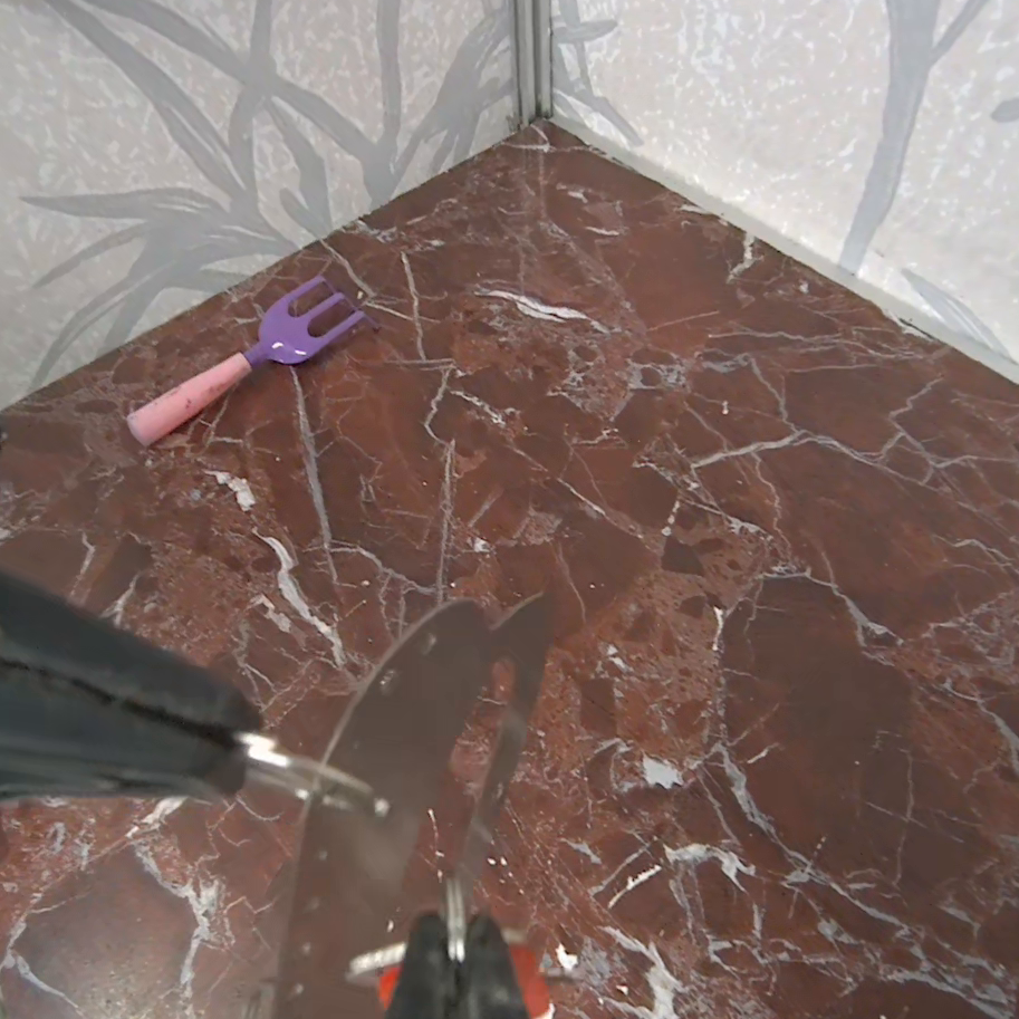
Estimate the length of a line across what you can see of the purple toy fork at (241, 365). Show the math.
True size ≈ 19.9 cm
Opposite edges: (139, 439), (341, 295)
Size in the image = √((341 - 139)² + (439 - 295)²) = 248 px
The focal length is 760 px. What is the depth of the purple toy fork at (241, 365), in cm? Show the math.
Depth = focal length · true size / size in the image = 760 · 19.9 / 248 = 61.0 cm
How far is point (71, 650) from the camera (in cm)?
7.7
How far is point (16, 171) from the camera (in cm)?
61.3
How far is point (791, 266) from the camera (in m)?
0.618
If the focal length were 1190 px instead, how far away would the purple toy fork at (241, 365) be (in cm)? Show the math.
Depth = focal length · true size / size in the image = 1190 · 19.9 / 248 = 95.5 cm
